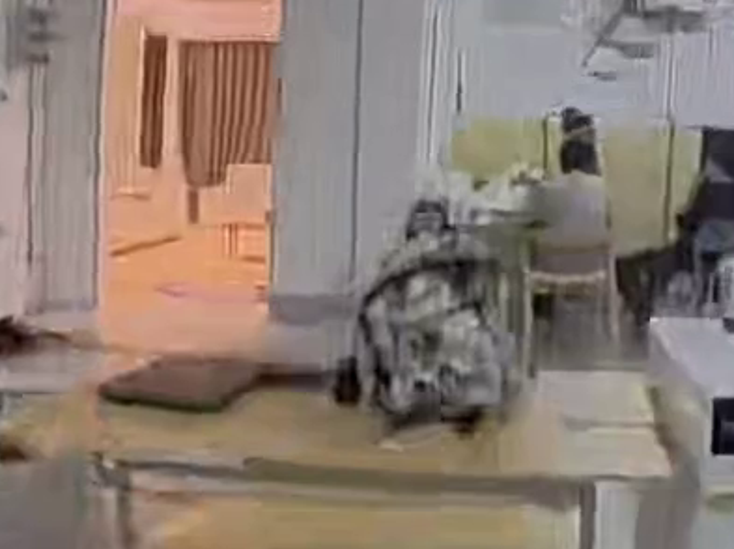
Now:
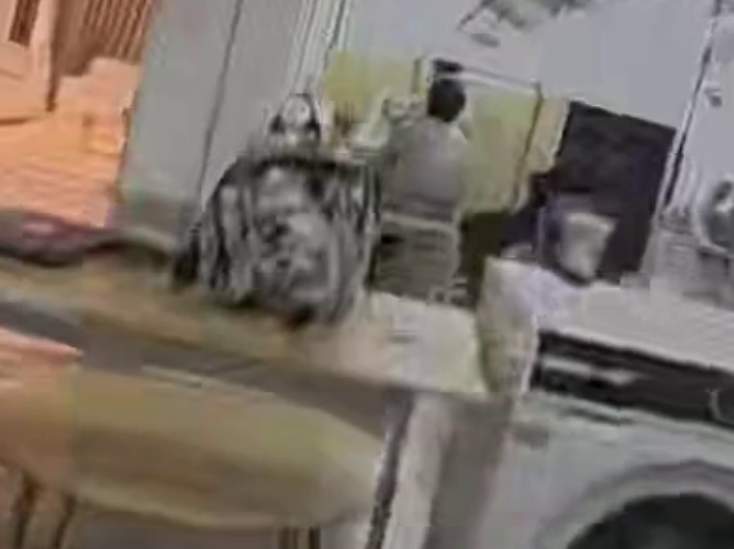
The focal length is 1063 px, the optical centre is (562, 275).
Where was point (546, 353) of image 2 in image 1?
[724, 418]
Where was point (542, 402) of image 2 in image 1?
[728, 466]
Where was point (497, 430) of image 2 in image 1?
[687, 501]
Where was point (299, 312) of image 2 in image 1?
[468, 414]
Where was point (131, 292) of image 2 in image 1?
[293, 424]
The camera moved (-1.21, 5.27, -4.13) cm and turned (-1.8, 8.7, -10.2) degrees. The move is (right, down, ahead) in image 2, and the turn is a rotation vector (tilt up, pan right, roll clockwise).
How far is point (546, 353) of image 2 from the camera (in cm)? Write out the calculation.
In image 1: (724, 418)
Lens distortion: small
Corrected for the turn = (724, 418) rotated by (1.8, -8.7, 10.2) degrees = (537, 395)
Shift in y = 395 − 353 = 42 px
Pixels from centre = 395 − 275 = 120 px
Depth = (focal length × move down − pixels from centre × move ahead) ÷ shift = (1063 × 5.27 − 120 × (-4.13)) ÷ 42 = (5602.01 − (-495.6)) ÷ 42 = 6097.61 ÷ 42 = 145.2 cm
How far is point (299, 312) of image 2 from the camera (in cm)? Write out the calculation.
In image 1: (468, 414)
Lens distortion: small
Corrected for the turn = (468, 414) rotated by (1.8, -8.7, 10.2) degrees = (282, 350)
Shift in y = 350 − 312 = 38 px
Pixels from centre = 350 − 275 = 75 px
Depth = (focal length × move down − pixels from centre × move ahead) ÷ shift = (1063 × 5.27 − 75 × (-4.13)) ÷ 38 = (5602.01 − (-309.75)) ÷ 38 = 5911.76 ÷ 38 = 155.6 cm
